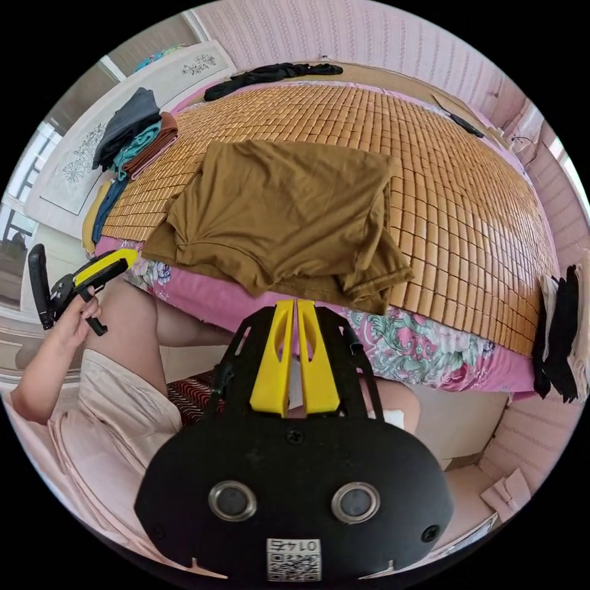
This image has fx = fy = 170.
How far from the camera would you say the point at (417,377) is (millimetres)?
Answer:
Looks like 219 millimetres.
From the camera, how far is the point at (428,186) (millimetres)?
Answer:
Estimated at 232 millimetres.
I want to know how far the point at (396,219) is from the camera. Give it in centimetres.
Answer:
The camera is 23.2 centimetres from the point at (396,219).
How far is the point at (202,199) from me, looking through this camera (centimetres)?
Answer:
About 29.1 centimetres from the camera.
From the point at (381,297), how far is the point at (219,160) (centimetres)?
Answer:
Around 45.6 centimetres.
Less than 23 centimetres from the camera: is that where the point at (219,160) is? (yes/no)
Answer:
no
